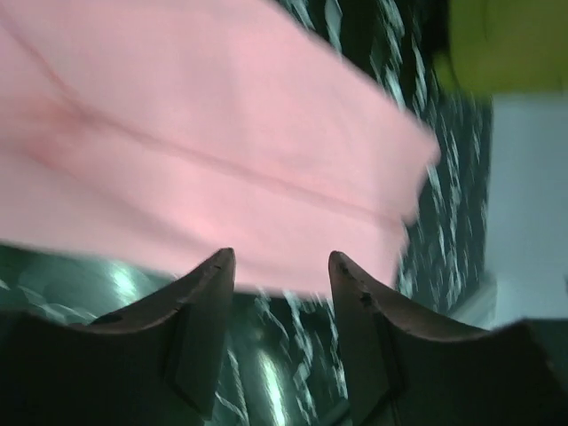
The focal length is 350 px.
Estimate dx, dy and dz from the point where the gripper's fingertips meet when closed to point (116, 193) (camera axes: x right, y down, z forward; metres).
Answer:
(-0.106, -0.034, 0.070)

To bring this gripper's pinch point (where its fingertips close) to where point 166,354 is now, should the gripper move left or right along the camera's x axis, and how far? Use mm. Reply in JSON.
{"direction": "left", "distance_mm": 22}

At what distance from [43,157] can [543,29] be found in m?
0.424

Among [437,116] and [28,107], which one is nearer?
[28,107]

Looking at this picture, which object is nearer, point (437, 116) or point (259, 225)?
point (259, 225)

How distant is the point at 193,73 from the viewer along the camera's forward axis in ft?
0.776

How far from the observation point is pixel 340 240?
1.198 feet

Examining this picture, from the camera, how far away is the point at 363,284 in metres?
0.104

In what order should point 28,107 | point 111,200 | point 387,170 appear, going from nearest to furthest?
point 28,107, point 111,200, point 387,170

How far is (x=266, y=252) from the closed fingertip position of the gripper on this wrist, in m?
0.157

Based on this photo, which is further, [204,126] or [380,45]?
[380,45]

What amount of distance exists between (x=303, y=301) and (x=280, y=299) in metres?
0.030

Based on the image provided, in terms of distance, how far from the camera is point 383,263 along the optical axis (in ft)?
1.371

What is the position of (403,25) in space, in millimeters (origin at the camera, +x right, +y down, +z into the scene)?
(127, -206, 370)

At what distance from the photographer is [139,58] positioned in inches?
8.39

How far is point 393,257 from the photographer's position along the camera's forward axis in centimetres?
42.8

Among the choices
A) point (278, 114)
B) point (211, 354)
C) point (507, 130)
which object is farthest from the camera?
point (507, 130)

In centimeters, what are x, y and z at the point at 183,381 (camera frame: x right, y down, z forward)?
(-2.4, 3.9, 8.2)

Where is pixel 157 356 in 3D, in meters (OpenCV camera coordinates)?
(-0.024, 0.026, 0.065)

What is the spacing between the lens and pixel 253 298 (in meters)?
0.311

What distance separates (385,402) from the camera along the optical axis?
0.072 metres

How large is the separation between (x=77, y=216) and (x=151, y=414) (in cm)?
17.6

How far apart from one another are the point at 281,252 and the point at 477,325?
0.542m

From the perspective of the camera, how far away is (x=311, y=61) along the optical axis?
30.1cm

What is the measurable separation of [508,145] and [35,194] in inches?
25.44

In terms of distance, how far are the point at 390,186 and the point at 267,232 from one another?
177mm

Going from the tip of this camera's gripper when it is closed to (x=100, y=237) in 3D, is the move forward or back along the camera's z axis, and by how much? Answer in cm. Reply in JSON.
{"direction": "forward", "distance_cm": 6.9}
